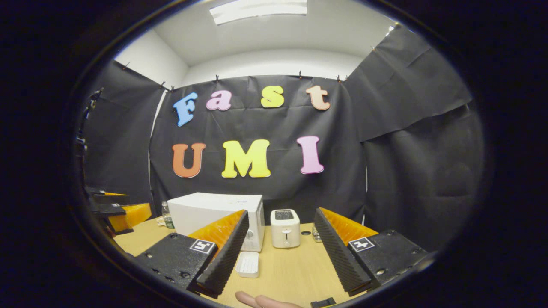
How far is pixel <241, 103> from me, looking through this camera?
about 107.0 centimeters
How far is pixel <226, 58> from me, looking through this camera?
about 135.0 centimeters
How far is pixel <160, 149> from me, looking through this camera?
about 83.1 centimeters
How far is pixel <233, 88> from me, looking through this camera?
about 108.5 centimeters
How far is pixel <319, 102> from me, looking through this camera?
about 105.7 centimeters
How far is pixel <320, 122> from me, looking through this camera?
about 102.2 centimeters
